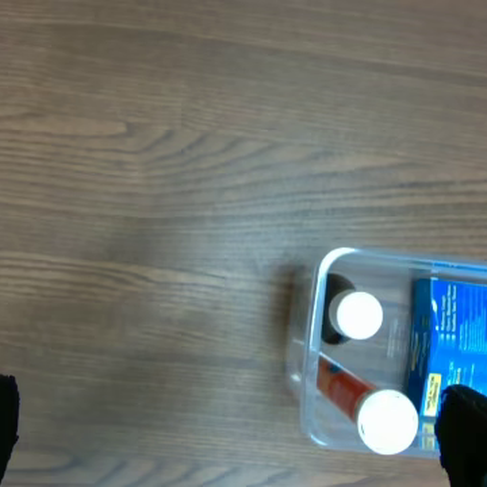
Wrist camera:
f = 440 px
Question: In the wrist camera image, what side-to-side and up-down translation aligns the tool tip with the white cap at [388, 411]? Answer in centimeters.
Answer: right: 8.9 / down: 11.5

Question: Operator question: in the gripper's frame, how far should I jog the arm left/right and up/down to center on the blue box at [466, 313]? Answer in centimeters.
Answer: right: 19.7 / down: 13.7

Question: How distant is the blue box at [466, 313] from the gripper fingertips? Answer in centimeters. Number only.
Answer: 33.1

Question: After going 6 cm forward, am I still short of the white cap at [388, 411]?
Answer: yes

